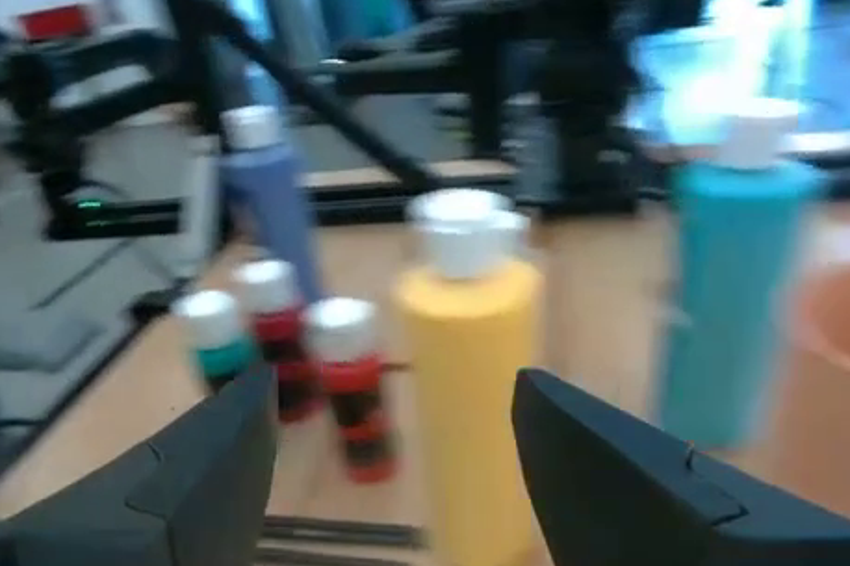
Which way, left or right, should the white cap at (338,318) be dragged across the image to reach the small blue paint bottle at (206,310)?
left
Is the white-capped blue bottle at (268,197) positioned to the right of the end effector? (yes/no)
No.
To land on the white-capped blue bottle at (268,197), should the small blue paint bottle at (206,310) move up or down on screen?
up
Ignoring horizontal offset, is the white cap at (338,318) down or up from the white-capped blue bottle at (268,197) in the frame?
down
